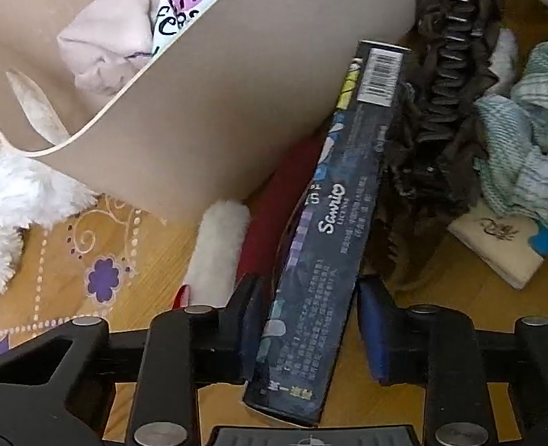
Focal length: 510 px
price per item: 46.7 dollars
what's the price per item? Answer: it's 46.7 dollars per item.
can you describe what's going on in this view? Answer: a black gripper is reaching in around a slim dark box with printed text on it, lying over a cluttered wooden-looking surface. there's a large pale curved container at the top with some cloth-like things inside. around it are fluffy white material, something dark and ridged, and a bluish-green striped cloth.
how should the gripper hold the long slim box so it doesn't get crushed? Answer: gently, by its narrow sides
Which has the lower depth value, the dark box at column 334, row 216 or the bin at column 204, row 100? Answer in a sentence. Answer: Between the dark box at column 334, row 216 and the bin at column 204, row 100, the one more in the foreground is the dark box.
